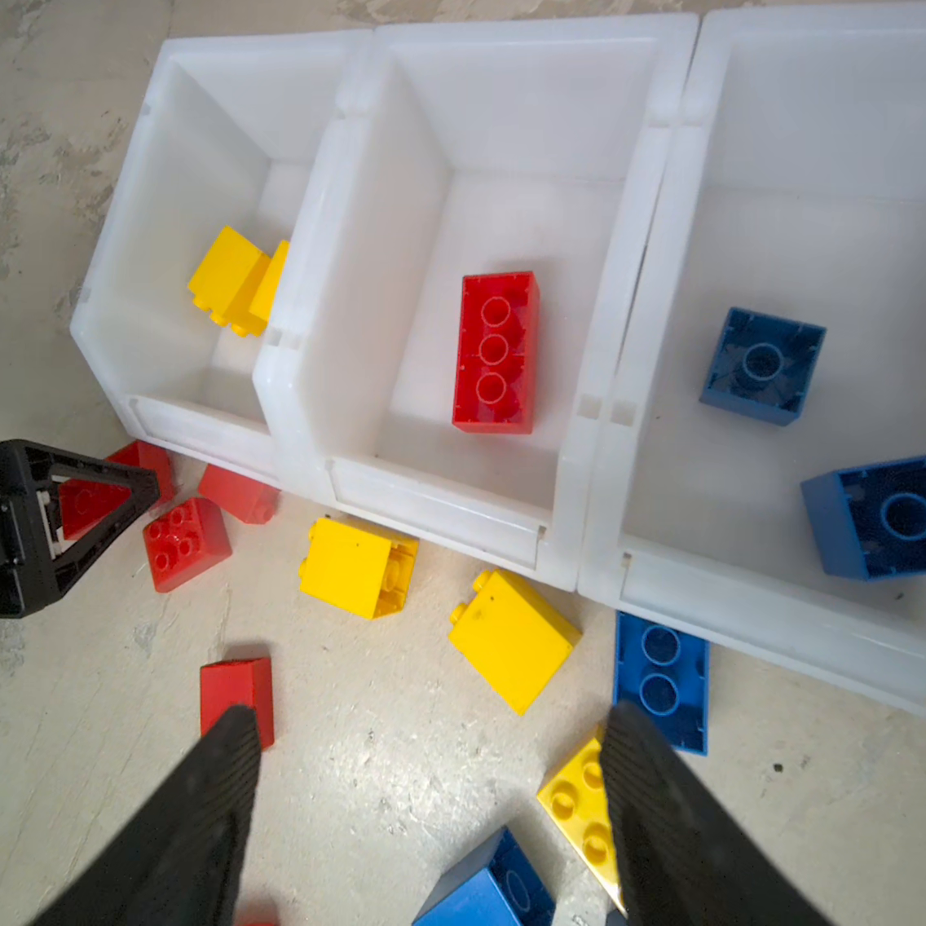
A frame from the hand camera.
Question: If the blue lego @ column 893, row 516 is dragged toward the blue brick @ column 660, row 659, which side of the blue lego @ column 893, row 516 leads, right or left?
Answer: left

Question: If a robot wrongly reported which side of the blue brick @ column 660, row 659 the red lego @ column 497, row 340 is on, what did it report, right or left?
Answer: right

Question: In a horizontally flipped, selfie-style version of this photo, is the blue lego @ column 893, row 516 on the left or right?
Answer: left

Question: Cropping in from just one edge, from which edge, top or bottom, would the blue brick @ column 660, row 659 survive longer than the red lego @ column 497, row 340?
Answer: top

